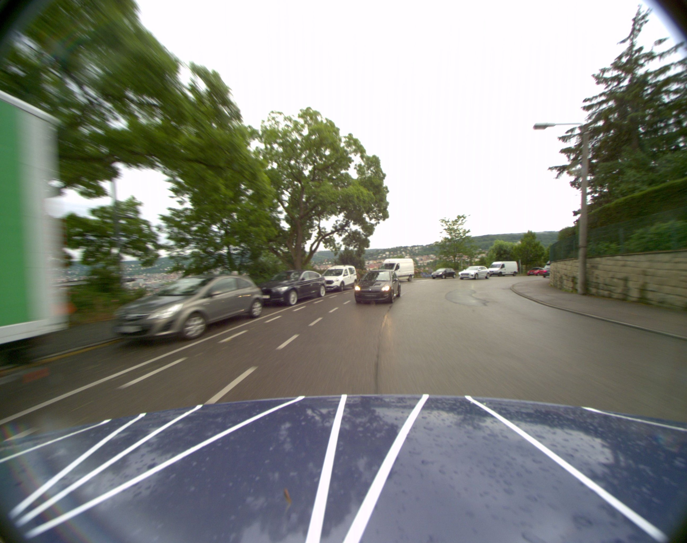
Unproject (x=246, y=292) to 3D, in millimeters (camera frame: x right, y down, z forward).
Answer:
(-3106, 589, 7593)

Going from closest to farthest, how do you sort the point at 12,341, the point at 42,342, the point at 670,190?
the point at 12,341 < the point at 42,342 < the point at 670,190

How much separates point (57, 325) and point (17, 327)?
14.3 inches

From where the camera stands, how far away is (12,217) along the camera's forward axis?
2501 millimetres

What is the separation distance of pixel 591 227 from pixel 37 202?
62.5 ft

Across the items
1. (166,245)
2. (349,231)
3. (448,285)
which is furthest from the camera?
(349,231)

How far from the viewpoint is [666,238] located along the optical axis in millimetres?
7888

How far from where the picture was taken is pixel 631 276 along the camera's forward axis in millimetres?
8994

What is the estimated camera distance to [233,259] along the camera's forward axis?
14.5 metres

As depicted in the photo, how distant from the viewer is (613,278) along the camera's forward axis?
9.87 meters

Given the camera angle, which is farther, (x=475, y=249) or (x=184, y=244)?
(x=475, y=249)

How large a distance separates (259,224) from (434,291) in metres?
11.6

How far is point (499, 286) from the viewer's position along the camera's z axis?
1833 centimetres

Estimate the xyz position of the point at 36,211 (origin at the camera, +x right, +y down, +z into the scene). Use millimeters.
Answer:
(-3446, -699, 2700)

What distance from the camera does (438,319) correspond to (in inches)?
293

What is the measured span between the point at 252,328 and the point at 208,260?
393 inches

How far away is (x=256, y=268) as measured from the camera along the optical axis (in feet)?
56.3

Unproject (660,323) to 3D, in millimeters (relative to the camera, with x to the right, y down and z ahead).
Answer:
(8025, 1239, 6139)

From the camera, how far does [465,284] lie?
1973cm

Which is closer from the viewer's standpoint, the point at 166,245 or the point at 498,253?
the point at 166,245

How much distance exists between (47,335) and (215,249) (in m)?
12.7

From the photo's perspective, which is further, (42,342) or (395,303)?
(395,303)

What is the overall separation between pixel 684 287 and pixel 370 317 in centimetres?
928
